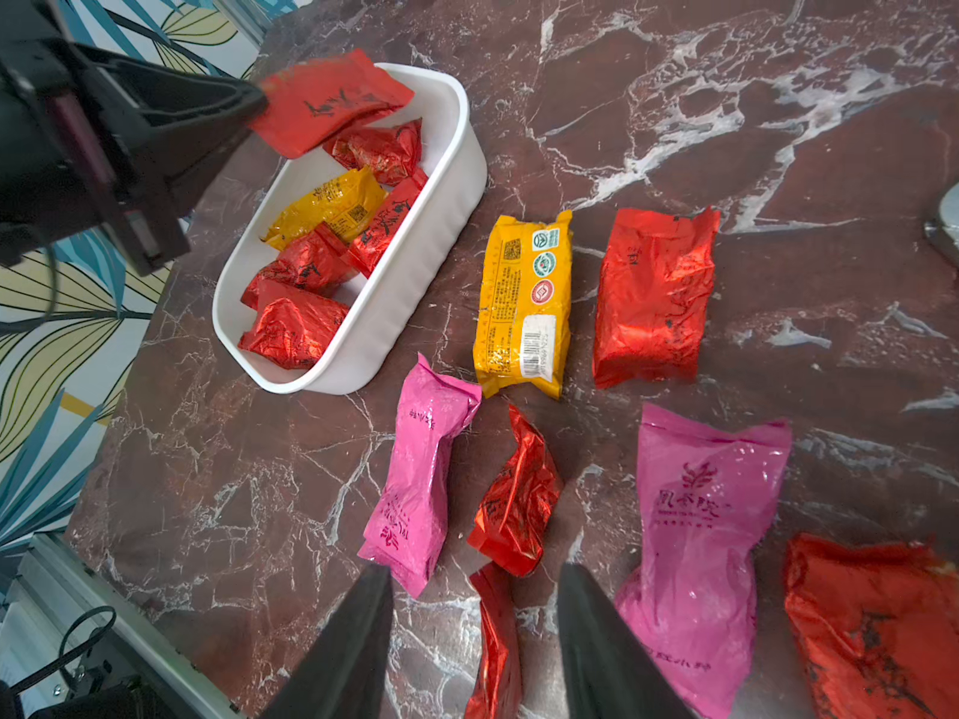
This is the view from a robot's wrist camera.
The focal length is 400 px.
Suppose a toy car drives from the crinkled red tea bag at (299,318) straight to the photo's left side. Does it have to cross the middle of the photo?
No.

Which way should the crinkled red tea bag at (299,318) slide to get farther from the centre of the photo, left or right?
Left.

